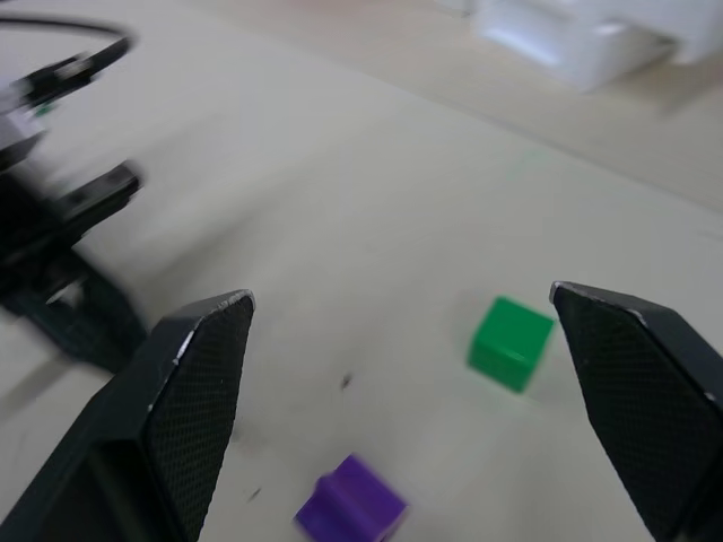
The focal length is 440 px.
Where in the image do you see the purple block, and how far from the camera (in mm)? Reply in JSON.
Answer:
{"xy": [349, 501], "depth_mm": 161}

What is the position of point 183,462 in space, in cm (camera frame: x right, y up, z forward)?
(-2.6, -2.9, 6.5)

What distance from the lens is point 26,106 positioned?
5.67 inches

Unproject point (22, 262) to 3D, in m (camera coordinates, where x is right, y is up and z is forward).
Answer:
(-0.130, 0.002, 0.167)

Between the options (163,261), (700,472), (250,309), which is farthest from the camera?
(163,261)

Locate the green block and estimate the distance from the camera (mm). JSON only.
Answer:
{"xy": [511, 341], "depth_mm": 190}

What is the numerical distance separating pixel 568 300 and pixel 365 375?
129 mm

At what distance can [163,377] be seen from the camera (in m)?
0.062

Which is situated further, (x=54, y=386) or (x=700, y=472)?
(x=54, y=386)

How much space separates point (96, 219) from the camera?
0.188m

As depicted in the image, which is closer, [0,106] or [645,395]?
[645,395]

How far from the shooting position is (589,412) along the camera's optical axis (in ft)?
0.290

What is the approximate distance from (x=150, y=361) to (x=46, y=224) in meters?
0.144

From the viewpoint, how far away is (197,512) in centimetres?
6.9

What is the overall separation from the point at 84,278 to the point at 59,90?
7.2 cm

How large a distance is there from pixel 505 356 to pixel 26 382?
234 mm

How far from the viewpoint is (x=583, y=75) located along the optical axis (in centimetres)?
41.3

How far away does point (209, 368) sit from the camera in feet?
0.246

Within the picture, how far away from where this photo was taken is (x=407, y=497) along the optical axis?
0.570 ft
